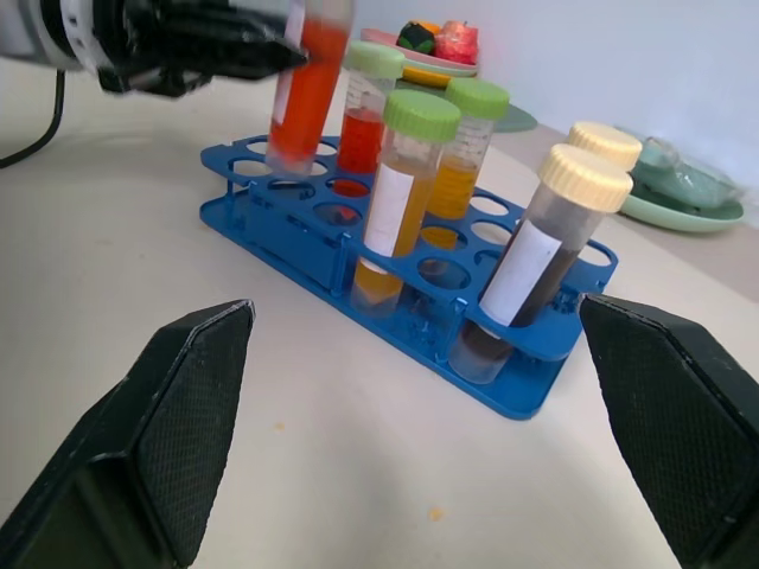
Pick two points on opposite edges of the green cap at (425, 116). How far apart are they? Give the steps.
True size ≈ 3.4 cm
Edges: (385, 105), (458, 126)
Size in the image = √((458 − 385)² + (126 − 105)²) = 76 px
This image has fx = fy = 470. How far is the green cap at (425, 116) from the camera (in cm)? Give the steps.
Distance from the camera = focal length × true size ÷ size in the image = 470 × 3.4 ÷ 76 = 21.0 cm
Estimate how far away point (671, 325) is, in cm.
7.5
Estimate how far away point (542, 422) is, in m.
0.23
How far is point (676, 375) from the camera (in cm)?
6.9
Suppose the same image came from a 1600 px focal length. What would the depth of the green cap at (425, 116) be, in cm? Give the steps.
Distance from the camera = focal length × true size ÷ size in the image = 1600 × 3.4 ÷ 76 = 71.6 cm
